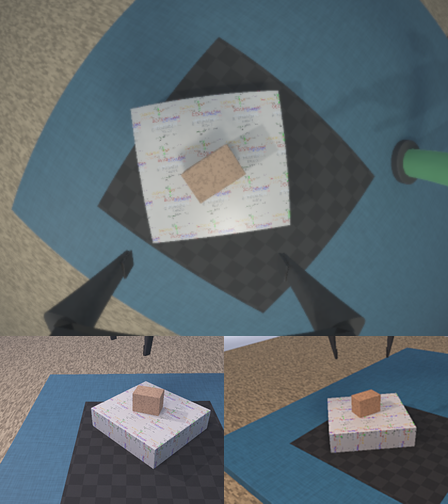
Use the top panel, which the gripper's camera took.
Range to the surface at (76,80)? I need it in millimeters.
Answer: 318 mm
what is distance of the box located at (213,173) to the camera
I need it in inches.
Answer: 9.8 in
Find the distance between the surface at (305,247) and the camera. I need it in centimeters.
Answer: 37.4 cm
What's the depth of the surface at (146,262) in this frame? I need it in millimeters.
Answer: 354 mm
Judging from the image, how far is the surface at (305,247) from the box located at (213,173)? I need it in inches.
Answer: 9.5 in
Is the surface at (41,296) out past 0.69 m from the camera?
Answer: Yes
